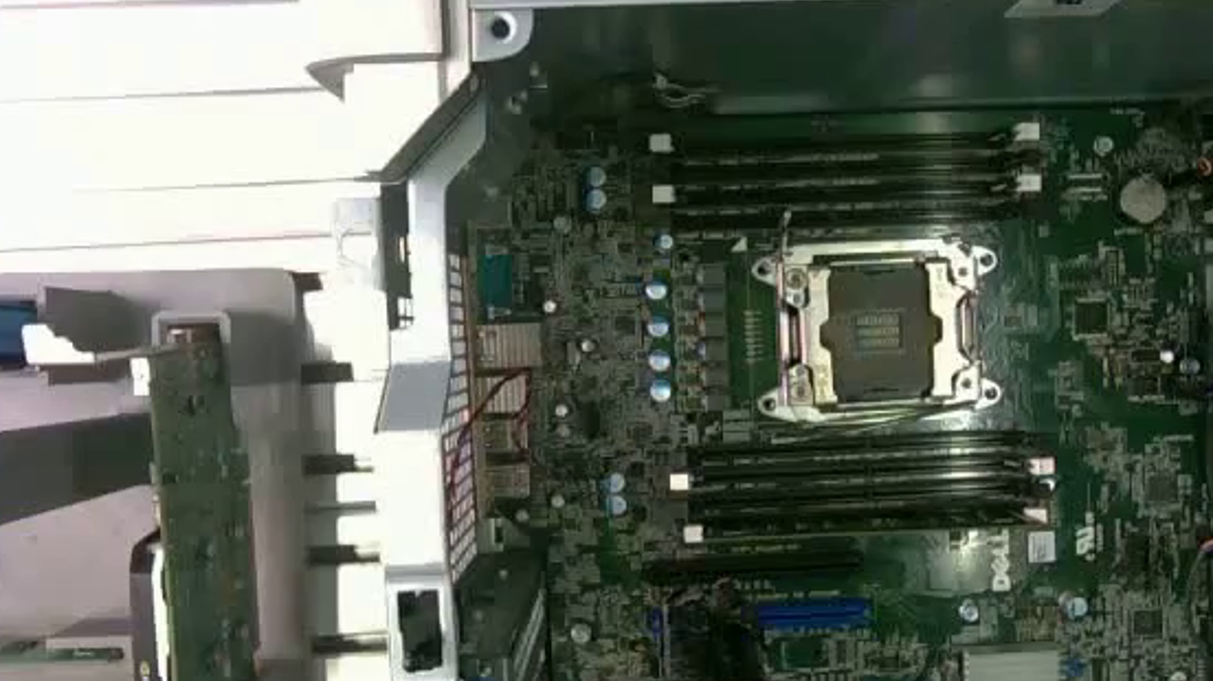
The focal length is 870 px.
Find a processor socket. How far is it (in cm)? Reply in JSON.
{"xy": [877, 317], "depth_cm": 35.9}
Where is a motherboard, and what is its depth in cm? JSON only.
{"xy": [833, 414], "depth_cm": 36.0}
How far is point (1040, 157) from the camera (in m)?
0.350
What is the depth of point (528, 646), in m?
0.298
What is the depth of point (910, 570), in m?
0.367
